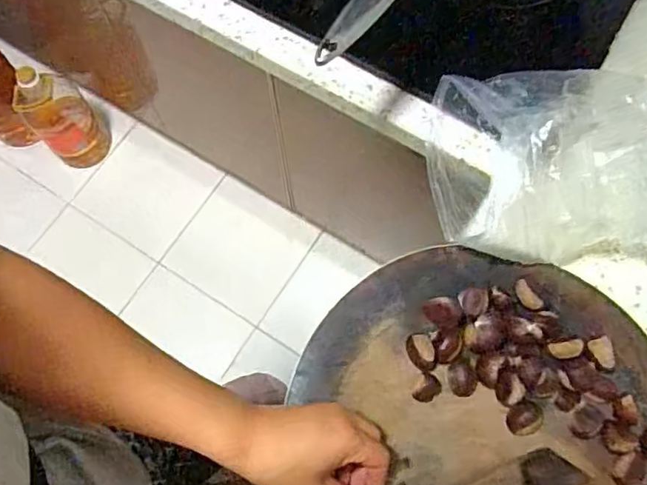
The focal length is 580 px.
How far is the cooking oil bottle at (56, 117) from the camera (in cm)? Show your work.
Edges: (16, 70), (106, 157)
Actual size ≈ 30.7 cm
Size in pixels = √((106 - 16)² + (157 - 70)²) = 125 px
Distance = focal length × actual size / size in pixels = 580 × 30.7 / 125 = 142.4 cm
